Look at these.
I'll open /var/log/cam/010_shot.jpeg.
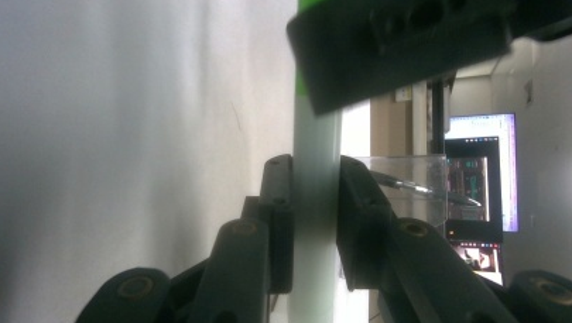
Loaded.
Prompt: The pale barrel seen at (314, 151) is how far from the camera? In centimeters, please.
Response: 8.2

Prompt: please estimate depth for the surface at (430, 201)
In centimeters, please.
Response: 28.7

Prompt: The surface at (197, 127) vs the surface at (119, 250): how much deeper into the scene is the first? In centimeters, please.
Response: 3.2

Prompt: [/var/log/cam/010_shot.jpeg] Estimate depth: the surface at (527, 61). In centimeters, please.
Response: 333.3

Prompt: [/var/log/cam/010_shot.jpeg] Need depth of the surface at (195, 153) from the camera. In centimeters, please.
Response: 12.5

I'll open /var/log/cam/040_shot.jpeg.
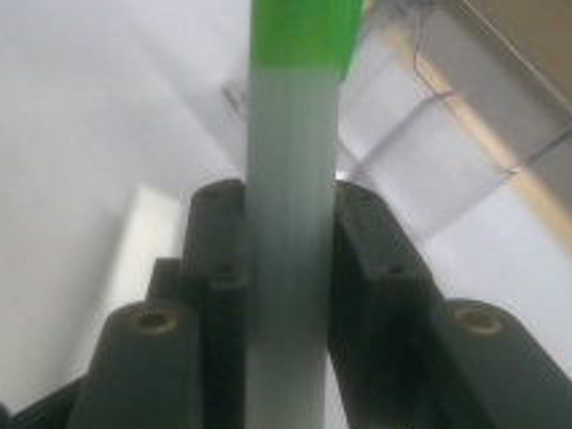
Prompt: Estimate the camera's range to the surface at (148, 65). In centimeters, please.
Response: 28.6

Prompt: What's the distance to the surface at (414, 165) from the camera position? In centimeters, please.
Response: 25.0

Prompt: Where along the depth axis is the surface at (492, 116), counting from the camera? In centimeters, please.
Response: 28.0

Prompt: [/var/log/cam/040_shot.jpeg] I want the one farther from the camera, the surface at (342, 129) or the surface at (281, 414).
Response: surface at (342, 129)

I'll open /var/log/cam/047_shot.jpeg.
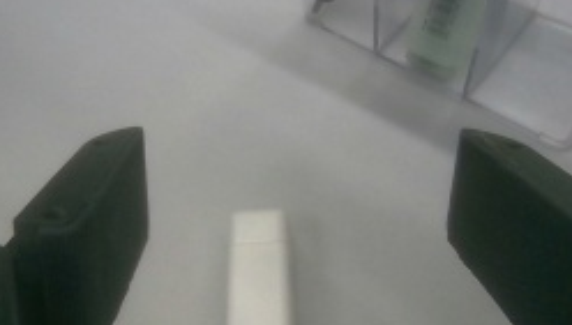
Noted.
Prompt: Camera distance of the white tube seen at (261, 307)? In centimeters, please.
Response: 15.2

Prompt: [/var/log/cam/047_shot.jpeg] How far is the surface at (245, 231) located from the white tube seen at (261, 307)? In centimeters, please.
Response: 2.5

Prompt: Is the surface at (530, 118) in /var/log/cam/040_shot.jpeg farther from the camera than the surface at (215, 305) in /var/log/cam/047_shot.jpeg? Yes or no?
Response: yes

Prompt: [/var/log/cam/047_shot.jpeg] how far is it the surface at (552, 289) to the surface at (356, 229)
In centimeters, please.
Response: 10.8

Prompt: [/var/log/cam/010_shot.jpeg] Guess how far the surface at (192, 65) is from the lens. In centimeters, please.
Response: 12.3

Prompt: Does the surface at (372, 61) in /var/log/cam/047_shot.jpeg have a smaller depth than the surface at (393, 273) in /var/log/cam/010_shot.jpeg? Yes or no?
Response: no

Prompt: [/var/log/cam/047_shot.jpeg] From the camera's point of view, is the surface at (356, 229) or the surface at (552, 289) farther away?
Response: surface at (356, 229)

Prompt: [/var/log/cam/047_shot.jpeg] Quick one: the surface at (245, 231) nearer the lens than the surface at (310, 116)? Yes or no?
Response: yes

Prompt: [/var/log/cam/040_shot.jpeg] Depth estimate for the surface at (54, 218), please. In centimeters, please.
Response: 20.8

